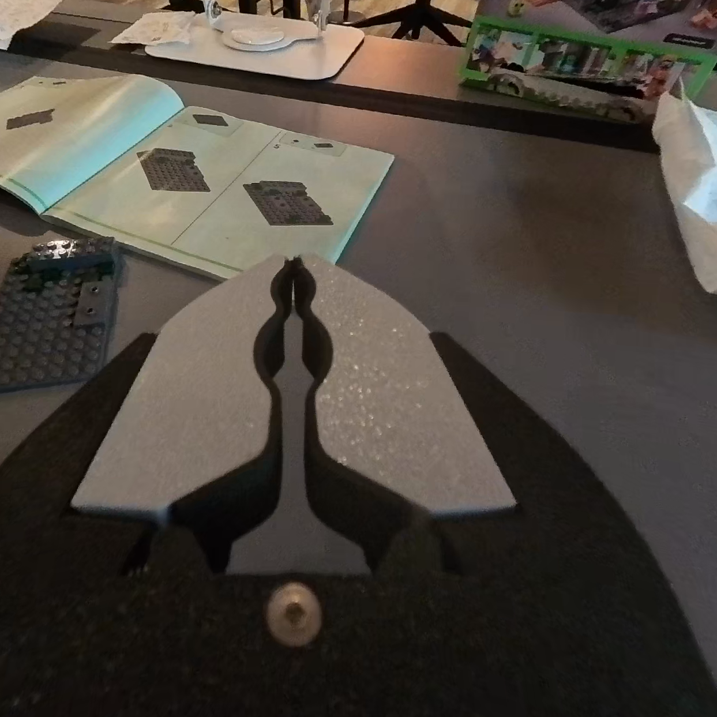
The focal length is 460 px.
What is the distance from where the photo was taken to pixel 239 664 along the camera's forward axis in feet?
0.163

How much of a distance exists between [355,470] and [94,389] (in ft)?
0.156

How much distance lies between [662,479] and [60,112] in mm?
457

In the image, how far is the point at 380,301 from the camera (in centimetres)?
10.6

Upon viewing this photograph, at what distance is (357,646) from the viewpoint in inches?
2.07

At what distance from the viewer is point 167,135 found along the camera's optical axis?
1.120ft

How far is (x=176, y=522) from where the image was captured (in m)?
0.065

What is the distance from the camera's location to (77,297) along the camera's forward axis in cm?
24.2

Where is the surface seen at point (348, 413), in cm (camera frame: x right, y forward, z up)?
(-0.2, 8.1, -0.9)

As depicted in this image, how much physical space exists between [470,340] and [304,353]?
0.166 m

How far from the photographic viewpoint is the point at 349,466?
0.239 ft

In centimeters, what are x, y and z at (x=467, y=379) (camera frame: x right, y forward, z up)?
(1.9, 9.0, -0.3)

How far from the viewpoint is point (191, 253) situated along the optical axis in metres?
0.271

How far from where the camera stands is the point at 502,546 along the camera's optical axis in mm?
67

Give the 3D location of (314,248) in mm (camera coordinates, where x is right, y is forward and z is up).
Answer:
(-29, 284, 70)
